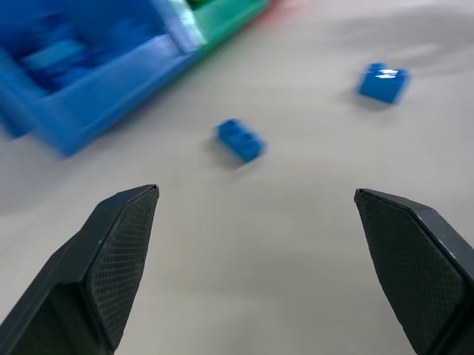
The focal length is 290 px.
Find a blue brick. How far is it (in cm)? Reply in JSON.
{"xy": [384, 84], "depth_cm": 22.6}
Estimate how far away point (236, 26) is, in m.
0.261
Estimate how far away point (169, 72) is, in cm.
20.5
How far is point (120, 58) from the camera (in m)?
0.183
